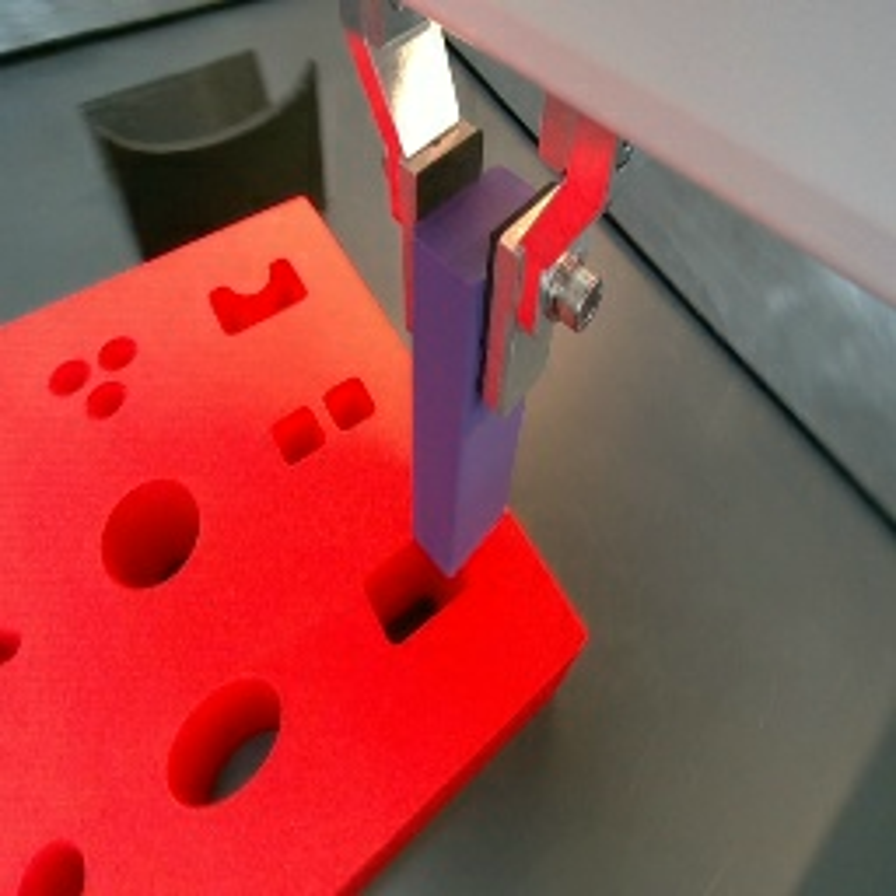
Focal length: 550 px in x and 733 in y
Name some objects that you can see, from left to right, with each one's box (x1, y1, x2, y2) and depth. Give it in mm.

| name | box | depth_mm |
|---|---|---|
| red board with holes | [0, 203, 584, 896] | 187 |
| dark gray curved block | [84, 52, 326, 259] | 300 |

